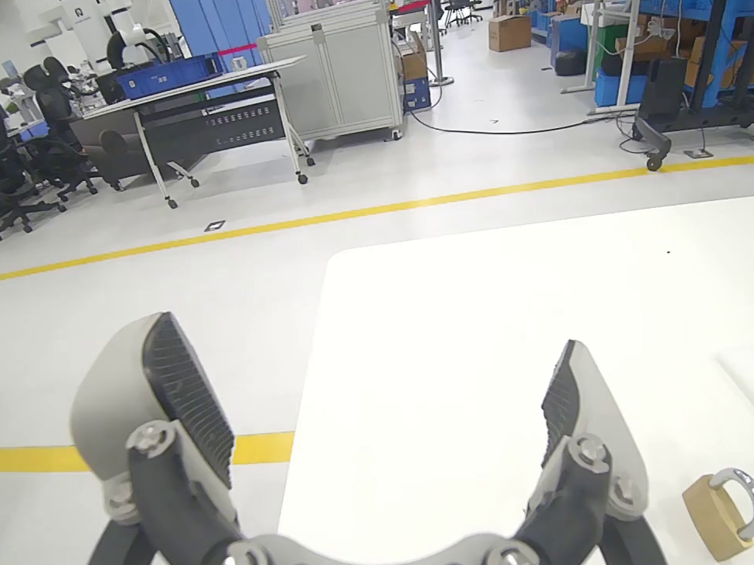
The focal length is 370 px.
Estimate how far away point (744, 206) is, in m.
0.45
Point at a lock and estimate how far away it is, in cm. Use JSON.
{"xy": [724, 533], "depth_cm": 21.1}
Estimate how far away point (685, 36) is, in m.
2.25
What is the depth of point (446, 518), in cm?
26.7
